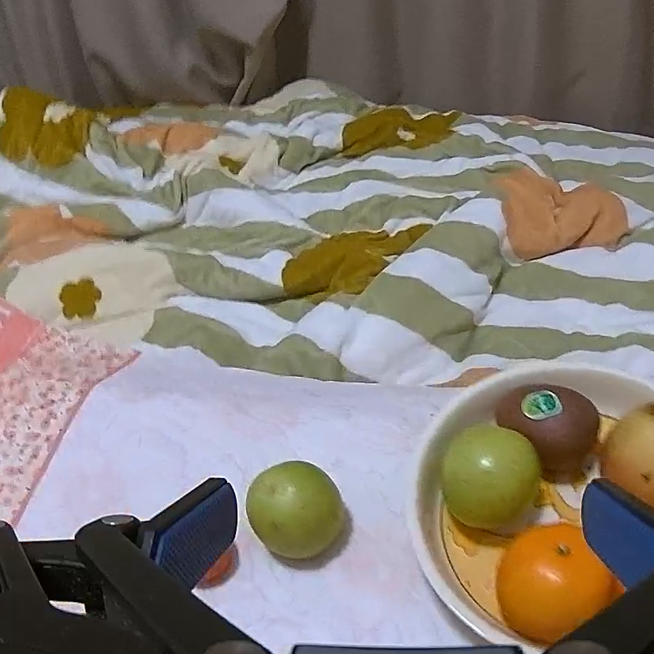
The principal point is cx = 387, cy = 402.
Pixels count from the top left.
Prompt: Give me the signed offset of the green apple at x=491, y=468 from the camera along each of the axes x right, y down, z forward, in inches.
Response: (1.8, 2.5, 11.8)

